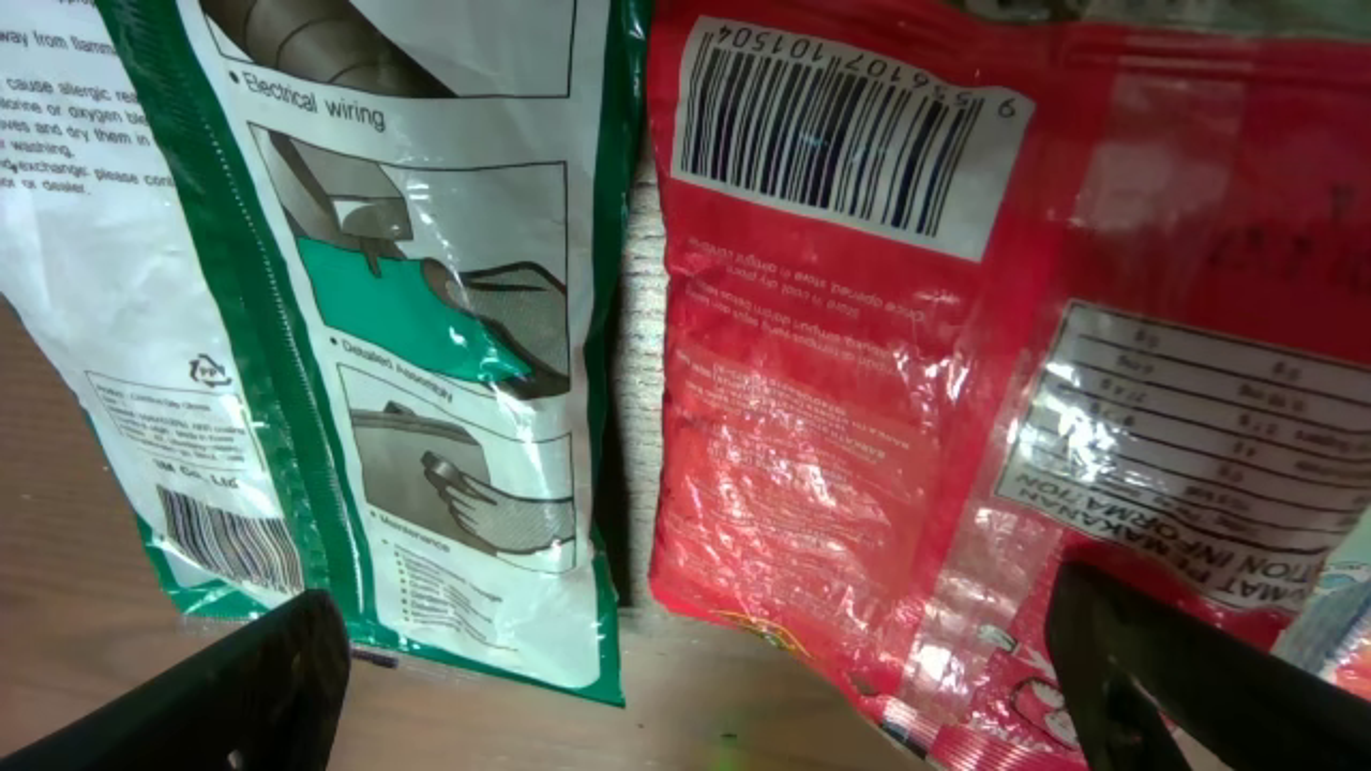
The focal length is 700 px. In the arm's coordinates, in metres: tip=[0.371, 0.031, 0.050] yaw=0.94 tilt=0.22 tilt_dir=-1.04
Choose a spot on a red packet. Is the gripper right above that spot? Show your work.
Red packet: pixel (857, 472)
Where the gripper would land: (697, 466)
Gap right in the picture ≈ 0.026 m
Gap up in the picture ≈ 0.009 m
Picture right, in the arm's axes = (cos(yaw), sin(yaw)) = (cos(0.94), sin(0.94)) = (0.590, 0.808)
Picture up, in the arm's axes = (-sin(yaw), cos(yaw)) = (-0.808, 0.590)
Move = gap right × picture right + gap up × picture up = 0.026 × (0.590, 0.808) + 0.009 × (-0.808, 0.590) = (0.008, 0.026) m
New position = tip + move = (0.371, 0.031) + (0.008, 0.026) = (0.379, 0.057) m
Length of the move = √(0.008² + 0.026²) = 0.027 m
Lined up (within 0.02 m)? 0.027 ≥ 0.02, so no
